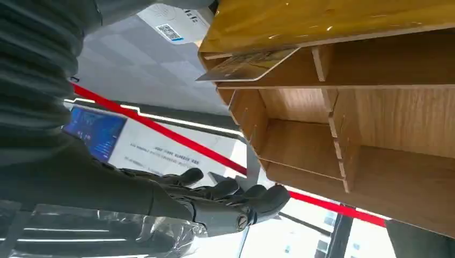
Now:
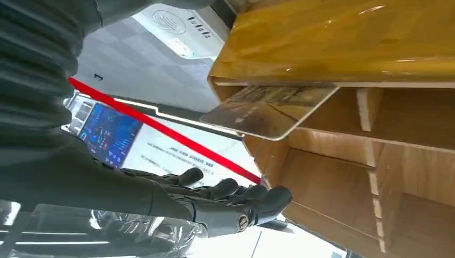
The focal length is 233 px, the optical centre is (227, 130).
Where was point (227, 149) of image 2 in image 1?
[213, 144]
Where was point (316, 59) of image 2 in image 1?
[282, 29]
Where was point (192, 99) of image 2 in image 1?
[175, 98]
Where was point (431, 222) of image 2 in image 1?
[381, 164]
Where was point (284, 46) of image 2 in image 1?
[258, 22]
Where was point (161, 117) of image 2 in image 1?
[144, 117]
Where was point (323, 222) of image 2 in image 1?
[300, 178]
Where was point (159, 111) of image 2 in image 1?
[141, 111]
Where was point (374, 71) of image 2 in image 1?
[321, 33]
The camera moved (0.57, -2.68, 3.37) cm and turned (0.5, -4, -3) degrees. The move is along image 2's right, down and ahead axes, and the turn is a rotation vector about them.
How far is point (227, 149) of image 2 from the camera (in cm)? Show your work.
Match in image 1: (213, 144)
Lens distortion: small
With the camera's turn undone = (213, 144) rotated by (-0.5, 4, 3) degrees = (229, 146)
Parallax in y = 146 - 149 = -3 px, too small to triangulate
Estimated depth ~ 343.8 cm
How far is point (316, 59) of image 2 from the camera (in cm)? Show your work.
Match in image 1: (282, 29)
Lens distortion: small
With the camera's turn undone = (282, 29) rotated by (-0.5, 4, 3) degrees = (305, 33)
Parallax in y = 33 - 59 = -26 px
Pixels from centre = 33 - 130 = -97 px
Depth = (focal length * move down - pixels from centre * move ahead) / parallax = (233 * (-2.68) - (-97) * 3.37) / (-26) = (-624.44 - (-326.89)) / (-26) = -297.55 / (-26) = 11.4 cm
